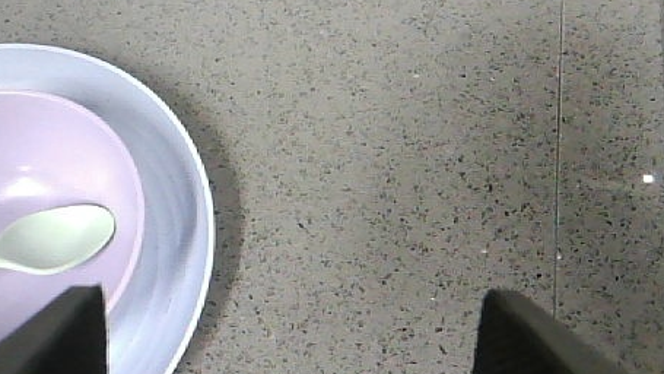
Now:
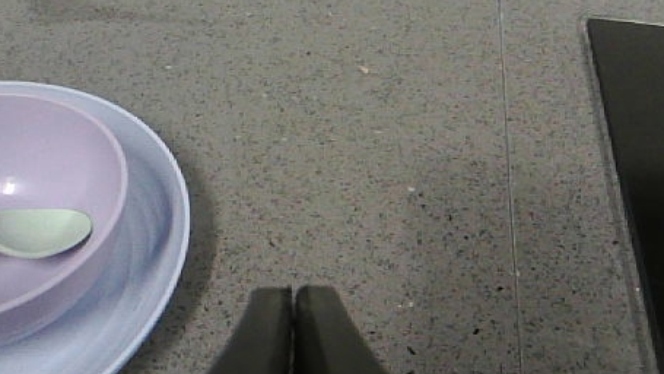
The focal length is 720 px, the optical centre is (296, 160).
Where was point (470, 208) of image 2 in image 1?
[513, 175]
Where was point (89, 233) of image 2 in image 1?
[112, 233]
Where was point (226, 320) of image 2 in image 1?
[257, 317]
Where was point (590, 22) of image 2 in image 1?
out of view
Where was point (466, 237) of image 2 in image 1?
[506, 213]
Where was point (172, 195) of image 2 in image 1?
[195, 187]
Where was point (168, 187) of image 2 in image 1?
[190, 176]
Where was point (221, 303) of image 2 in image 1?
[251, 297]
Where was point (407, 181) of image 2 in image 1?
[446, 142]
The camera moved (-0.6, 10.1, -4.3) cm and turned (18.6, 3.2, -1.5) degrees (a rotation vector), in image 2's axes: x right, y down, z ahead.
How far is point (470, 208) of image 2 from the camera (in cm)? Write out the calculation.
In image 1: (513, 175)
Lens distortion: small
Corrected for the turn = (513, 175) rotated by (-18.6, -3.2, 1.5) degrees = (478, 423)
Shift in y = 423 - 208 = 215 px
Pixels from centre = 423 - 160 = 263 px
Depth = (focal length × move down - pixels from centre × move ahead) / shift = (720 × 10.1 - 263 × (-4.3)) / 215 = (7272 - (-1130.9)) / 215 = 8402.9 / 215 = 39.1 cm
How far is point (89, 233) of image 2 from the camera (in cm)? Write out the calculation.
In image 1: (112, 233)
Lens distortion: small
Corrected for the turn = (112, 233) rotated by (-18.6, -3.2, 1.5) degrees = (44, 484)
Shift in y = 484 - 233 = 251 px
Pixels from centre = 484 - 160 = 324 px
Depth = (focal length × move down - pixels from centre × move ahead) / shift = (720 × 10.1 - 324 × (-4.3)) / 251 = (7272 - (-1393.2)) / 251 = 8665.2 / 251 = 34.5 cm
